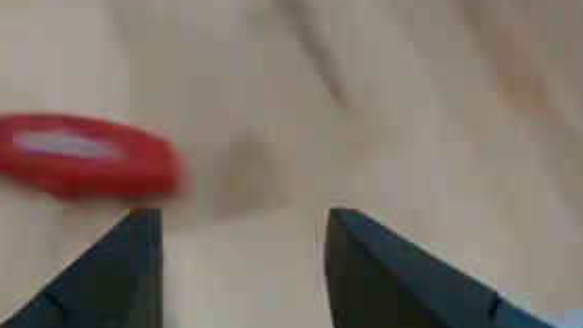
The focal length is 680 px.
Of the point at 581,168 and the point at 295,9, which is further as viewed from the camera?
the point at 295,9

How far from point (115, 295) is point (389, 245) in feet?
0.124

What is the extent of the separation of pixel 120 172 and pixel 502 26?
0.139m

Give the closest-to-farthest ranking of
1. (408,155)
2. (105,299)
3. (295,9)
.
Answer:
(105,299) < (408,155) < (295,9)

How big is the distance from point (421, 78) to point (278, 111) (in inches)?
1.91

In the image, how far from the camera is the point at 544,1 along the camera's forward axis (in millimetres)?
246

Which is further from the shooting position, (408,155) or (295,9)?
(295,9)

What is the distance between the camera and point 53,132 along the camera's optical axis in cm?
20.8

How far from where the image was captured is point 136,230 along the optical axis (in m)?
0.091

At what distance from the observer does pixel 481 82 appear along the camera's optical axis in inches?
9.08

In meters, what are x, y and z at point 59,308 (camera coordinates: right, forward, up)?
(-0.024, 0.068, -0.015)

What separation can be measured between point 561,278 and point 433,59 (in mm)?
81

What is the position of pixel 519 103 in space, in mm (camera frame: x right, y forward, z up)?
(72, 226, 20)

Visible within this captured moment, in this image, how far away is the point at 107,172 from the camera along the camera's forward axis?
0.206 meters

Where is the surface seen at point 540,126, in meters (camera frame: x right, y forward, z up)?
(0.076, 0.222, 0.012)

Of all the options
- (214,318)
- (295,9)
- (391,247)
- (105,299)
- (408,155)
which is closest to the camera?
(105,299)

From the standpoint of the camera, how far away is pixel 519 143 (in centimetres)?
21.9

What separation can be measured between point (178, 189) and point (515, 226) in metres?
0.100

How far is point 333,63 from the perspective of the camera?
0.236 metres

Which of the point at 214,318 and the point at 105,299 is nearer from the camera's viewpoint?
the point at 105,299

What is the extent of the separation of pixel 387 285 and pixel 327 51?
164 millimetres

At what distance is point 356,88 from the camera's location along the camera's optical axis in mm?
231

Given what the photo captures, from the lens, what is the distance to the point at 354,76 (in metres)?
0.234
